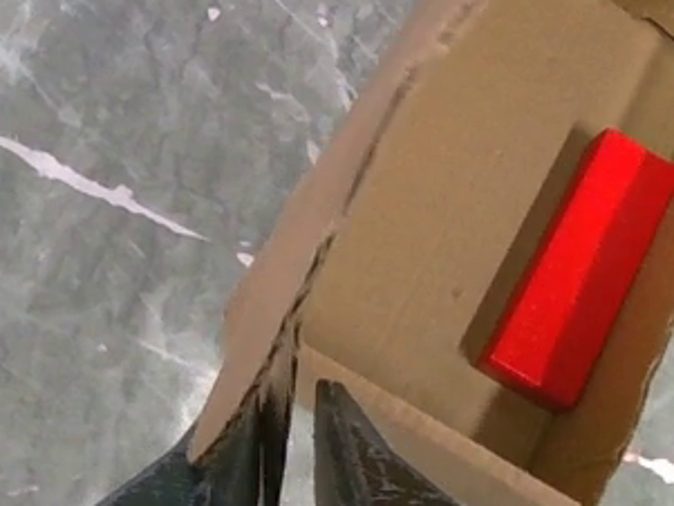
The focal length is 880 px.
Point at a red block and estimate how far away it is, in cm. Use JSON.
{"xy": [549, 341], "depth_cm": 25.4}
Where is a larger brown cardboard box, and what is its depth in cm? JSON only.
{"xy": [594, 5], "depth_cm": 30.0}
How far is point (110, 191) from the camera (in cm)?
26.3
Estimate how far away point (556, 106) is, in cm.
28.9
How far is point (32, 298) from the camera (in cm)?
25.2
